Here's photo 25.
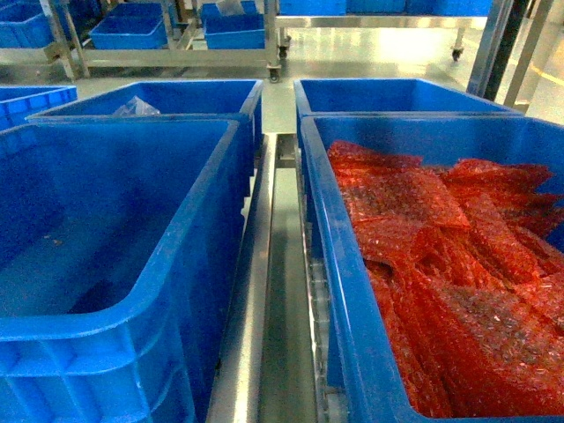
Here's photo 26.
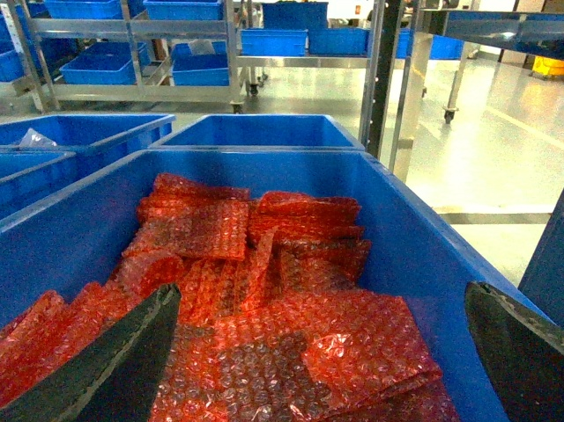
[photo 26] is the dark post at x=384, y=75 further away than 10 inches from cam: Yes.
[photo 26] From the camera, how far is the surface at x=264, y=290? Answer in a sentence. That's 12.9 inches.
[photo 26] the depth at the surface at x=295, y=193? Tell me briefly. Depth: 18.3 inches.
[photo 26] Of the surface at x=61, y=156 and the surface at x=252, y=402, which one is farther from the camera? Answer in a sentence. The surface at x=61, y=156 is the more distant one.
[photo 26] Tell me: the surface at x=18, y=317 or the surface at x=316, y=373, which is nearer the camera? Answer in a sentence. The surface at x=316, y=373 is closer.
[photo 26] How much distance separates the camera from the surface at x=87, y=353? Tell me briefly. Somewhere near 2.7 inches.
